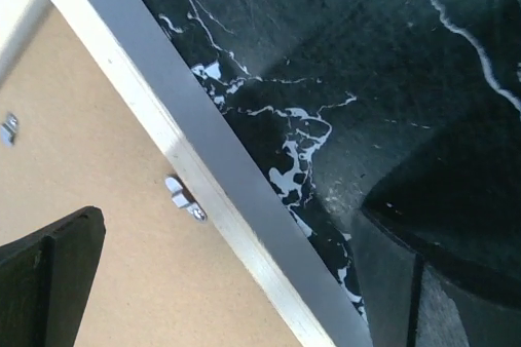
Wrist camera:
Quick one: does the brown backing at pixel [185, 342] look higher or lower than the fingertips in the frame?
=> lower
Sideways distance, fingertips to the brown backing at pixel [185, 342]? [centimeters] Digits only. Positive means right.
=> -2.6
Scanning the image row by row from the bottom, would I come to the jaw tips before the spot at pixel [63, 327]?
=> no
